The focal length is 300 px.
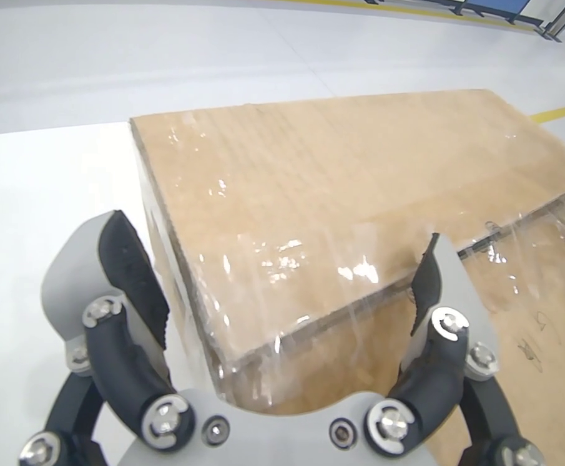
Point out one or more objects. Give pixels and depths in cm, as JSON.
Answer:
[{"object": "box", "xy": [336, 162], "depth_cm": 14.2}]

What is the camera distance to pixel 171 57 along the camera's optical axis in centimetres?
140.2

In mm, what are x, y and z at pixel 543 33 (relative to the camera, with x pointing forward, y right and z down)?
(3958, 3807, -2907)

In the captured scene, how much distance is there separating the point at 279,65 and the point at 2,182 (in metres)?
1.636

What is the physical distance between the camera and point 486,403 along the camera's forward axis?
7.1cm

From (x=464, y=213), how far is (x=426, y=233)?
0.106 ft

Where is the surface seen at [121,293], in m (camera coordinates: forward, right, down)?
(0.076, -0.042, 0.016)

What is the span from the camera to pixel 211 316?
8.8cm

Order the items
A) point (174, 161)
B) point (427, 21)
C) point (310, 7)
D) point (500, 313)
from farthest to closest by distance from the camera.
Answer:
point (427, 21), point (310, 7), point (500, 313), point (174, 161)

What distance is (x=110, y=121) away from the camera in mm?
1111

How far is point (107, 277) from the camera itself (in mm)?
74

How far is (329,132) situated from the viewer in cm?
15.4

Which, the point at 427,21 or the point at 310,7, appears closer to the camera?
the point at 310,7

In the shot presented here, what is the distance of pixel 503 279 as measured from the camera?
144 mm

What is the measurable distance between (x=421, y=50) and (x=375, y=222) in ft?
9.083

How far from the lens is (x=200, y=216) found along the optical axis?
0.105 m

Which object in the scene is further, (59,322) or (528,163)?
(528,163)

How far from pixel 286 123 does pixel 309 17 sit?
7.885ft
